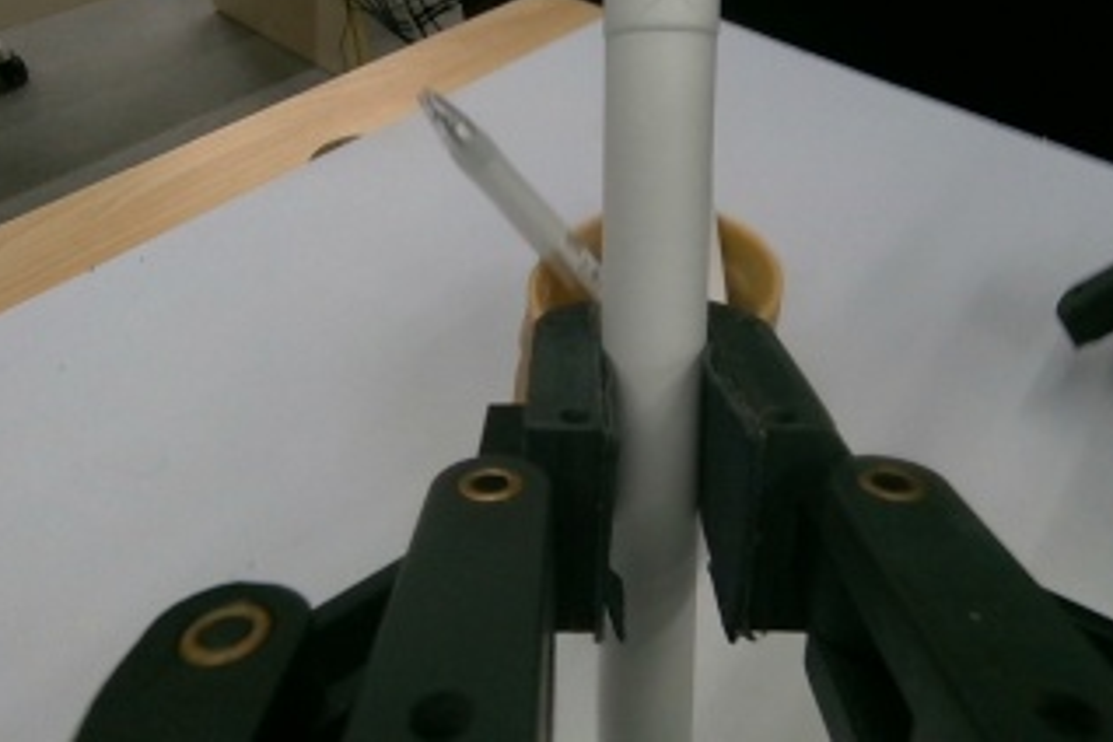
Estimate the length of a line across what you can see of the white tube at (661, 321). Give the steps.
Physical size ≈ 1.2 cm
Edges: (603, 321), (704, 322)
Size in the image = √((704 − 603)² + (322 − 321)²) = 101 px
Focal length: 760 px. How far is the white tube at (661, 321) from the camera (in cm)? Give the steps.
Depth = focal length × physical size / size in the image = 760 × 1.2 / 101 = 9.0 cm
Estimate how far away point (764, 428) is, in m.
0.075
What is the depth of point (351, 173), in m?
0.387
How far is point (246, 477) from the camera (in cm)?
26.1
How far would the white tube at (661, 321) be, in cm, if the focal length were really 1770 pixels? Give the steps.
Depth = focal length × physical size / size in the image = 1770 × 1.2 / 101 = 21.0 cm
